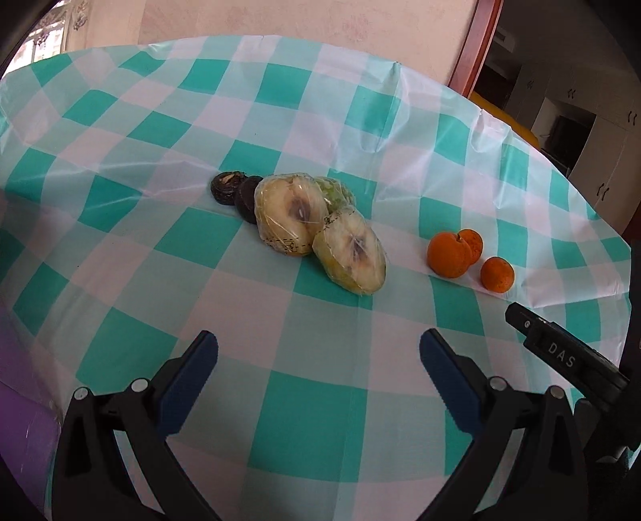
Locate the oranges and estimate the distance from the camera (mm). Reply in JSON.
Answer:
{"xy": [452, 252], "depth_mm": 196}

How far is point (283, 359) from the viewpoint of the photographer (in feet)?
0.433

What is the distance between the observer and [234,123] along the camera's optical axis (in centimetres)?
24.5

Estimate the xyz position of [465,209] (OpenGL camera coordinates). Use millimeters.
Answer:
(182, 68, -266)

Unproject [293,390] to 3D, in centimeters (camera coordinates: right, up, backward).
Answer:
(-1.4, -6.9, -12.1)

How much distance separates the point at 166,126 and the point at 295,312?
0.242m

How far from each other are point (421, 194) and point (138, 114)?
1.145ft

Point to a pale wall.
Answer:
[280, 20]

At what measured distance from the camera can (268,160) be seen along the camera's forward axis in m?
0.254

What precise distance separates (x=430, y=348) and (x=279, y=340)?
0.278 ft

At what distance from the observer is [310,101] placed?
0.244 metres

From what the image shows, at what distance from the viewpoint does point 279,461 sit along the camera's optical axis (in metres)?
0.091

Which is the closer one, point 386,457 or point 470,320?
point 386,457

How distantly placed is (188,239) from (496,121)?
15.64 inches

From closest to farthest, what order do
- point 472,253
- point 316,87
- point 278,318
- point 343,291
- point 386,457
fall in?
point 386,457 < point 278,318 < point 343,291 < point 472,253 < point 316,87

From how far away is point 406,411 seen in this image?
0.404 feet

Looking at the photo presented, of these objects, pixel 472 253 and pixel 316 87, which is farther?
pixel 316 87

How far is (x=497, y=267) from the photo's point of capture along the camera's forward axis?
0.207 meters

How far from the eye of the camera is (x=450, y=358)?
0.079 metres
